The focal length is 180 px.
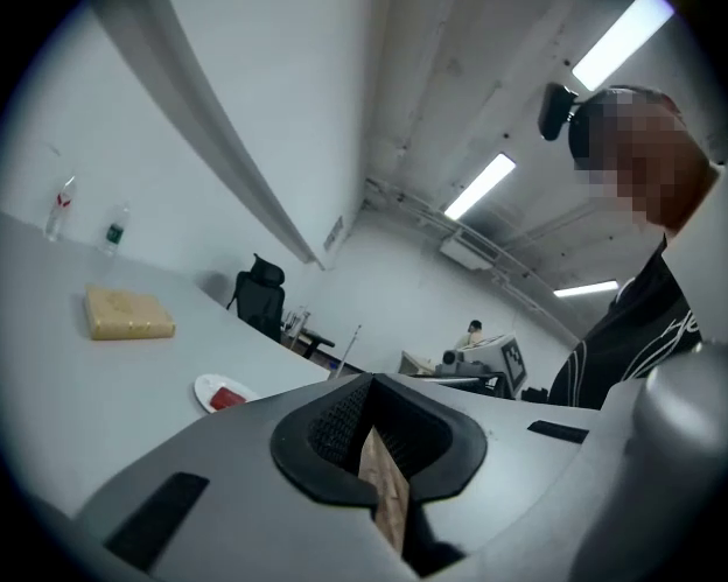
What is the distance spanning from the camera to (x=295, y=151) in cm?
96.6

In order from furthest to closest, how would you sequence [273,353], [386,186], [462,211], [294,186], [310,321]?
1. [310,321]
2. [386,186]
3. [462,211]
4. [294,186]
5. [273,353]

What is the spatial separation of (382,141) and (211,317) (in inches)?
99.26

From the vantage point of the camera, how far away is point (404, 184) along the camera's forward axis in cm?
261.2

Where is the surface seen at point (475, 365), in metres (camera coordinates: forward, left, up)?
(0.172, -0.126, -0.085)

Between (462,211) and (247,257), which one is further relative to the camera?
(462,211)

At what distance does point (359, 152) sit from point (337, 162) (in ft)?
1.854

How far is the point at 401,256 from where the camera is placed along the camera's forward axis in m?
3.397

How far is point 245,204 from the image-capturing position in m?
1.014

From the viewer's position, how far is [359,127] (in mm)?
1504

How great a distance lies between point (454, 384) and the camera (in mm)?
147

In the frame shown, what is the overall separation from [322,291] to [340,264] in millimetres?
604

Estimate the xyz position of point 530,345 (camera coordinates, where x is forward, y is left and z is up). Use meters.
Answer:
(3.361, -4.172, -1.402)

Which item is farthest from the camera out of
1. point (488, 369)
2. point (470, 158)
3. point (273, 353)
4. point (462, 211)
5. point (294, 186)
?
point (462, 211)

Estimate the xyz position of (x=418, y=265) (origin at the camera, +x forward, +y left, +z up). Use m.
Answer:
(3.399, -1.074, 0.510)

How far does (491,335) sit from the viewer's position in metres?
3.330

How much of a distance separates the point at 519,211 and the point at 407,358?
9.798 feet

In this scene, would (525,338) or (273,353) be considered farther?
(525,338)

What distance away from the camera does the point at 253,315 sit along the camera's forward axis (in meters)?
1.055

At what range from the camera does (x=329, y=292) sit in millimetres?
3249

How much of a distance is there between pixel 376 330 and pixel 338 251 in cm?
166.5

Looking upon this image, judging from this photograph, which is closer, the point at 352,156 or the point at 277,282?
the point at 277,282

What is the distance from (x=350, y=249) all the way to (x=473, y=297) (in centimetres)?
274.5
